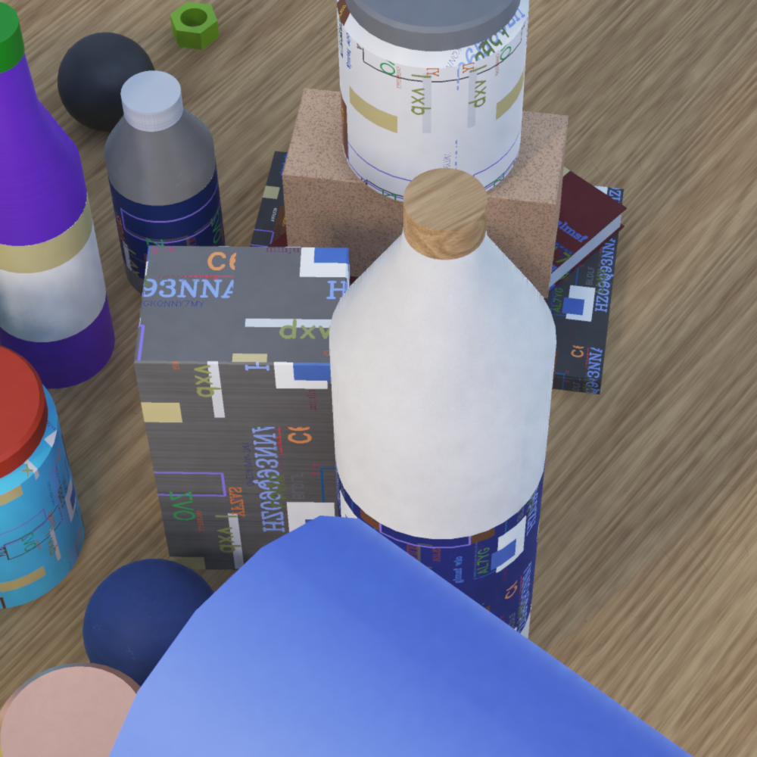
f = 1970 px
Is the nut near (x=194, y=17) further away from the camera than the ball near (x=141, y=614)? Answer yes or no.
Yes
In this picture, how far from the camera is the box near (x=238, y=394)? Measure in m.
Approx. 0.855 m
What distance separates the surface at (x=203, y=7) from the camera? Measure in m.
Approx. 1.197 m
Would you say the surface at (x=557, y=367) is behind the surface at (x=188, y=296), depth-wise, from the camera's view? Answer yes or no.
Yes
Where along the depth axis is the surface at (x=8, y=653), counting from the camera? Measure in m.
Approx. 0.947 m
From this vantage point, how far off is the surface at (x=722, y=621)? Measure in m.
Approx. 0.952 m
